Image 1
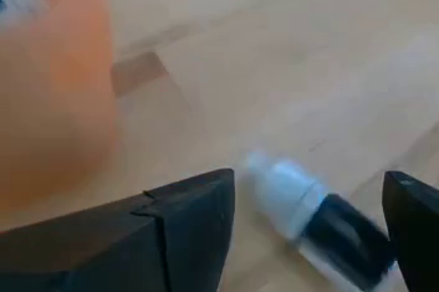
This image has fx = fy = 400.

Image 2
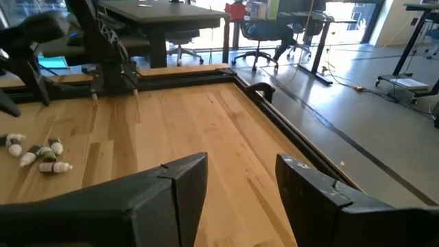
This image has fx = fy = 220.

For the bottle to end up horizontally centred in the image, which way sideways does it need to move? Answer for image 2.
right

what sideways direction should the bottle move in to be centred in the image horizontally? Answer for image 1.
left

